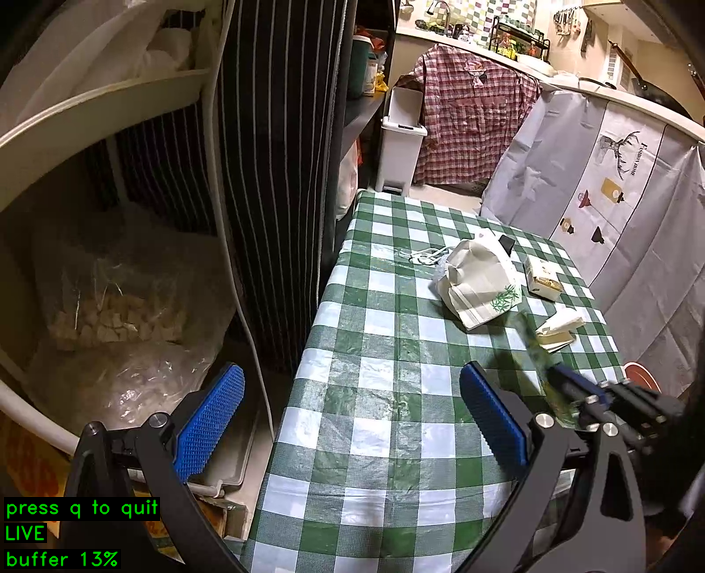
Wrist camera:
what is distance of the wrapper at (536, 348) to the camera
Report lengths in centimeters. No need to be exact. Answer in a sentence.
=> The camera sees the wrapper at (536, 348) at a depth of 27 centimeters.
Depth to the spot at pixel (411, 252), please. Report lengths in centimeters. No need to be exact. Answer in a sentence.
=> Measured from the camera, the spot at pixel (411, 252) is 37 centimeters away.
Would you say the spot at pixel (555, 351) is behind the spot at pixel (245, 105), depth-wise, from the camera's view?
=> yes
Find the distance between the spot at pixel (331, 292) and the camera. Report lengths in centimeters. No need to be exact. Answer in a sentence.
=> From where the picture was taken, the spot at pixel (331, 292) is about 30 centimeters away.
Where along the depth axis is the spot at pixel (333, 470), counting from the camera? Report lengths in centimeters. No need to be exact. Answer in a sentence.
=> Along the camera's viewing axis, the spot at pixel (333, 470) is 17 centimeters out.
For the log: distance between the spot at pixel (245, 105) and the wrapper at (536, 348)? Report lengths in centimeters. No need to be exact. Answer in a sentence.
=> The 3D distance between the spot at pixel (245, 105) and the wrapper at (536, 348) comes to 41 centimeters.
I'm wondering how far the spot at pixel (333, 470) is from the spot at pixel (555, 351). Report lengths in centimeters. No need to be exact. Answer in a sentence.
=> The segment joining the spot at pixel (555, 351) and the spot at pixel (333, 470) has a length of 29 centimeters.
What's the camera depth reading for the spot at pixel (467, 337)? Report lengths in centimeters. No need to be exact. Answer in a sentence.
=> The spot at pixel (467, 337) has a depth from the camera of 27 centimeters.
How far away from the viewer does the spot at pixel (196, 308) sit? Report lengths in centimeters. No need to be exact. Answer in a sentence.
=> The camera is separated from the spot at pixel (196, 308) by 28 centimeters.
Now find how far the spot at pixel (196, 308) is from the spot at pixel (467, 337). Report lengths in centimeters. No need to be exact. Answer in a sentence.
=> The real-world distance between the spot at pixel (467, 337) and the spot at pixel (196, 308) is approximately 31 centimeters.
